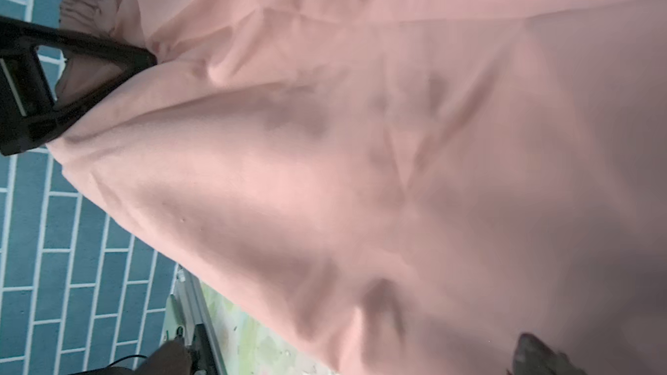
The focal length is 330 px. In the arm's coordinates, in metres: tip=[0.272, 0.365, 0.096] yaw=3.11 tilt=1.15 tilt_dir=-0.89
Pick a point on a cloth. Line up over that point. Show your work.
Cloth: at (462, 130)
Going straight down, the gripper lands at: (485, 327)
Offset right in the picture ≈ 0.006 m (as if seen from straight overhead; perspective puts the point's pixel left of the landing spot)
Offset up in the picture ≈ 0.075 m
Picture right, in the arm's axes = (cos(yaw), sin(yaw)) = (cos(3.11), sin(3.11)) = (-1.000, 0.032)
Picture up, in the arm's axes = (-sin(yaw), cos(yaw)) = (-0.032, -1.000)
Move = offset right × picture right + offset up × picture up = 0.006 × (-1.000, 0.032) + 0.075 × (-0.032, -1.000) = (-0.008, -0.075) m
Target = tip + move = (0.272, 0.365) + (-0.008, -0.075) = (0.264, 0.290) m
Length of the move = √((-0.008)² + (-0.075)²) = 0.075 m
Lined up before the move (within 0.02 m)? 0.075 ≥ 0.02, so no
